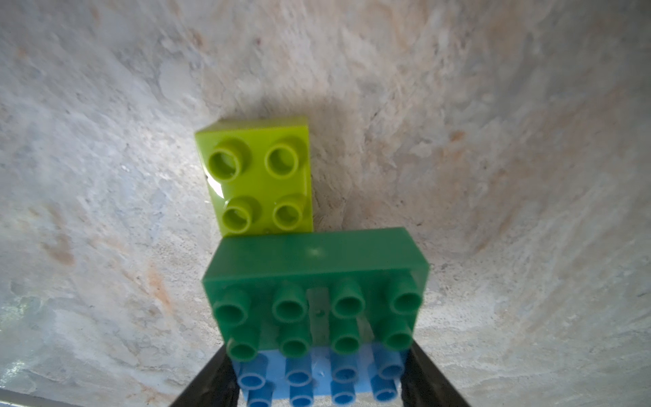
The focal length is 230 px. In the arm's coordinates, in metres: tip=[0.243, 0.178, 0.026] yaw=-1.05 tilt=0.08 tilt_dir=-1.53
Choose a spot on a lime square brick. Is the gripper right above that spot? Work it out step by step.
Lime square brick: pixel (260, 176)
Where the gripper would land: (316, 345)
Gap right in the image ≈ -0.016 m
Gap up in the image ≈ 0.068 m
Image right, in the arm's axes = (cos(yaw), sin(yaw)) = (cos(-1.05), sin(-1.05)) = (0.498, -0.867)
Image up, in the arm's axes = (-sin(yaw), cos(yaw)) = (0.867, 0.498)
Move = gap right × image right + gap up × image up = -0.016 × (0.498, -0.867) + 0.068 × (0.867, 0.498) = (0.051, 0.048) m
Goal = tip + move = (0.243, 0.178) + (0.051, 0.048) = (0.294, 0.226) m
Length of the move = √(0.051² + 0.048²) = 0.070 m
Lined up (within 0.02 m)? 0.070 ≥ 0.02, so no
